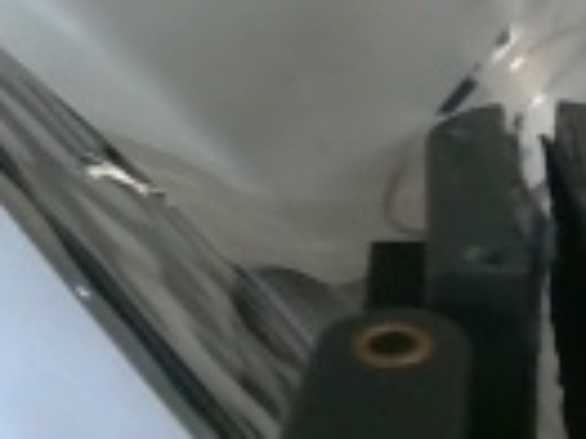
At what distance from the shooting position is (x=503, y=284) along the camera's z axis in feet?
0.25

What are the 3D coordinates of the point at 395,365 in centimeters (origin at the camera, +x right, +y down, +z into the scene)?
(0.7, 1.0, 6.9)

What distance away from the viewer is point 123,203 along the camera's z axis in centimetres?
16.9

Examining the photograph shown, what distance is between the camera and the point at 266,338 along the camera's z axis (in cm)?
15.8

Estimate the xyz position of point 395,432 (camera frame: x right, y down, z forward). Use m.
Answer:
(0.007, 0.013, 0.062)

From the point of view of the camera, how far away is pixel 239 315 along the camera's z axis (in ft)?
0.53

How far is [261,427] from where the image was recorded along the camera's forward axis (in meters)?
0.15

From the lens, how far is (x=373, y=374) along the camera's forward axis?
0.07m

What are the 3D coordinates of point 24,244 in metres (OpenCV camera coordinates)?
(-0.044, 0.004, 0.172)

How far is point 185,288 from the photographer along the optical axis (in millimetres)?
163

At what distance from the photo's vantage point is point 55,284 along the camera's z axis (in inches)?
6.65

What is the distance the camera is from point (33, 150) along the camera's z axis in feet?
0.57
